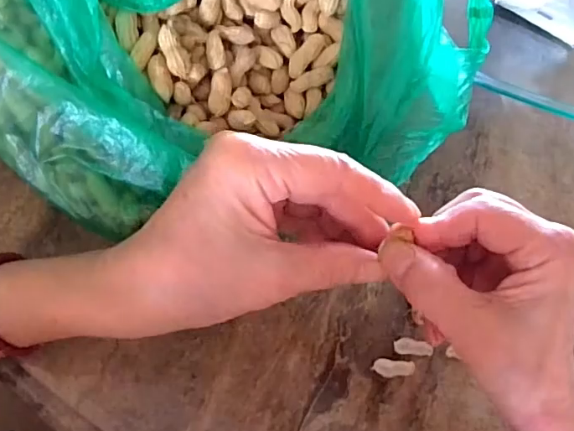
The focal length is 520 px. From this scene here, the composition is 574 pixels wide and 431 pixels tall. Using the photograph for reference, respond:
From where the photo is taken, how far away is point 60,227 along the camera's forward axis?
0.292 metres

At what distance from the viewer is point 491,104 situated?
0.399 m

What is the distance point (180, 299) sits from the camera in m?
0.194

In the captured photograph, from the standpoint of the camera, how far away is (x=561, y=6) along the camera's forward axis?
0.365 metres

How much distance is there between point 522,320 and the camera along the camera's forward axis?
191 mm

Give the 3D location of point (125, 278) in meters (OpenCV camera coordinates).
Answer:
(-0.063, 0.025, 0.194)

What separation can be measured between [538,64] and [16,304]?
45.2 cm

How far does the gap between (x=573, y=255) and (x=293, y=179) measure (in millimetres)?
120

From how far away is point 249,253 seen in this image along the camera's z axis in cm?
19.4

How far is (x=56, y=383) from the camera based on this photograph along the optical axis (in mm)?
254

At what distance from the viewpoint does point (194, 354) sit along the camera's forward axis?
0.276 meters

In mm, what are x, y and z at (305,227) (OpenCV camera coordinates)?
(8, 6, 242)

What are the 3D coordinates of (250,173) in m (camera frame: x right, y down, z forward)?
(-0.013, -0.015, 0.184)

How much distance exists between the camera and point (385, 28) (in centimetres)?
28.2
